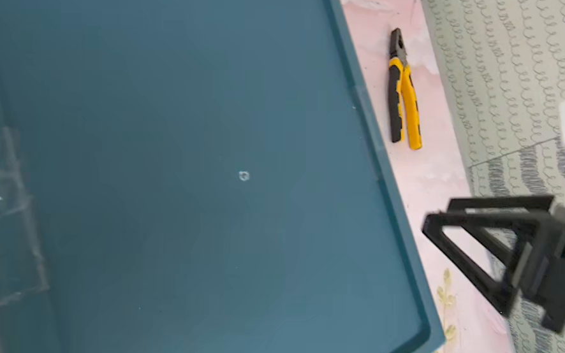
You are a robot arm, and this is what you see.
<question>Checking: how far is the spot at (50,62) from my camera right now?</question>
<answer>About 14.3 centimeters</answer>
<question>I want to know how far the blue box at (177,156) is from the camera.</question>
<answer>About 16.2 centimeters</answer>
<question>hey which is further back, the spot at (364,17) or the spot at (69,292)</question>
<answer>The spot at (364,17)</answer>
